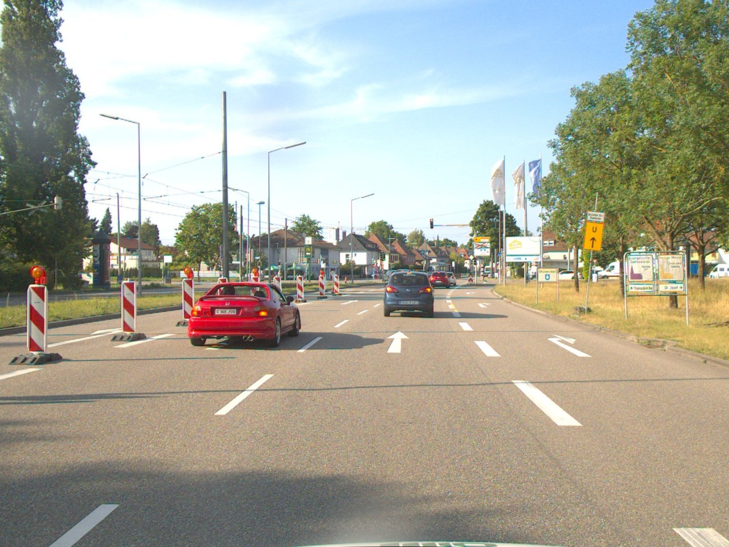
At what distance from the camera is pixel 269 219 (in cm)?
4601

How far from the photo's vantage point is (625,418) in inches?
301

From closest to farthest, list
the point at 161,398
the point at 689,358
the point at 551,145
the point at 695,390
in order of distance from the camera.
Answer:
the point at 161,398, the point at 695,390, the point at 689,358, the point at 551,145

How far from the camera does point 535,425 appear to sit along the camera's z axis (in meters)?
7.40

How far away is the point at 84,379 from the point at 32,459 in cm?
445

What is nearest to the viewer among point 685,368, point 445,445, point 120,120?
point 445,445

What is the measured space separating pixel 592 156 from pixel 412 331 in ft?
49.2

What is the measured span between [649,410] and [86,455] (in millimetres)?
5824

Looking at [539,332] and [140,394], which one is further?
[539,332]

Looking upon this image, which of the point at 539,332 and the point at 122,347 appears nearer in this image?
the point at 122,347

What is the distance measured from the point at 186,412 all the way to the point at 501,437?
339cm

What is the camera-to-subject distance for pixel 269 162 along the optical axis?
4603 cm

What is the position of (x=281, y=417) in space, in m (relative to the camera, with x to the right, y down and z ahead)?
(-0.87, 1.44, 7.77)

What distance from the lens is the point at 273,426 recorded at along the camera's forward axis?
7.28 metres

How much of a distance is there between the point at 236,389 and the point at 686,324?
14.7 metres

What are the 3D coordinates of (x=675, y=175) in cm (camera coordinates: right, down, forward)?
(858, -258, 1994)

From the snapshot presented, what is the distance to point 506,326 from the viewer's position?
20635 mm

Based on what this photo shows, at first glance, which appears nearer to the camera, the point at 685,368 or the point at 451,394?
the point at 451,394

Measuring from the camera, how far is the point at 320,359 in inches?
505

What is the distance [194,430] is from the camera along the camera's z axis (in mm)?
7138

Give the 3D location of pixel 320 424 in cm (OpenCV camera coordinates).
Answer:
(-44, 145, 748)

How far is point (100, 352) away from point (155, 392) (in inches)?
190

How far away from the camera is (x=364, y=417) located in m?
7.80
